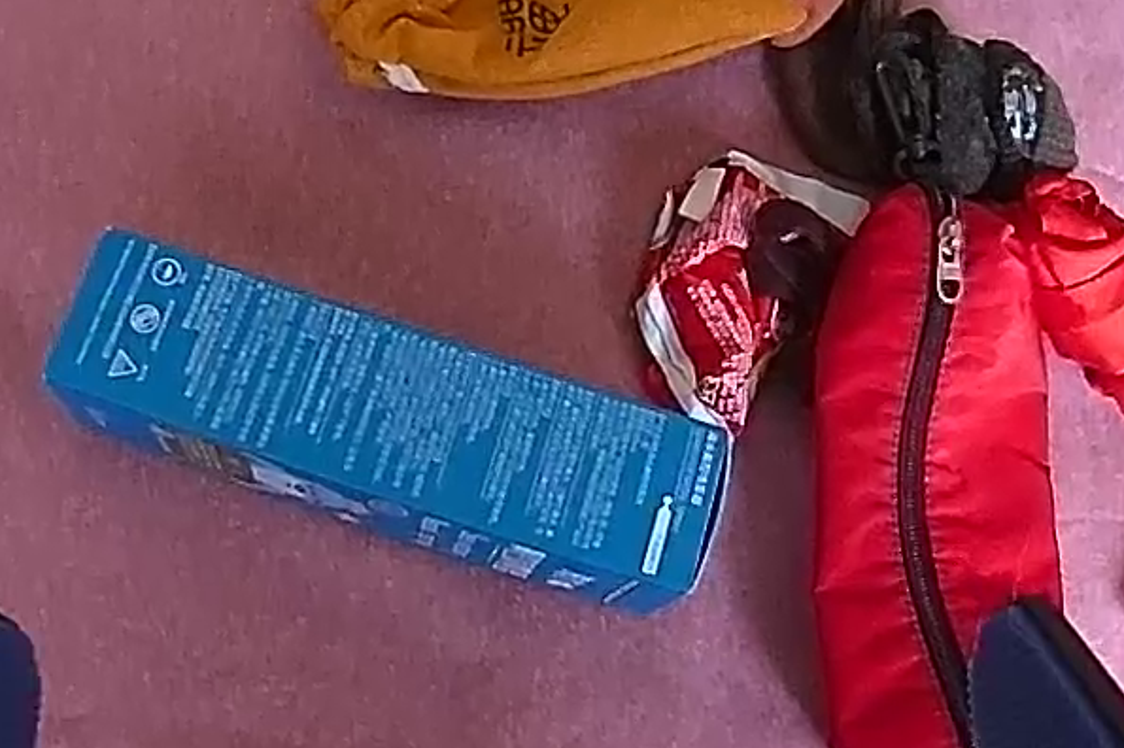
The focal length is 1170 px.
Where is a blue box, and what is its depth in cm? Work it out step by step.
Position in the image: (452, 448)
Opposite edges: (64, 321), (710, 533)
Apparent size = sqrt((710 - 64)**2 + (533 - 321)**2) = 680 px
Actual size ~ 15.5 cm
Distance = focal length * actual size / apparent size = 1170 * 15.5 / 680 = 26.7 cm
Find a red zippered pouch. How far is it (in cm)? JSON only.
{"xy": [934, 492], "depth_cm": 28.0}
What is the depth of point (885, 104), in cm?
31.8
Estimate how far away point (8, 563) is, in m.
0.278
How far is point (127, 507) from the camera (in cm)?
28.4
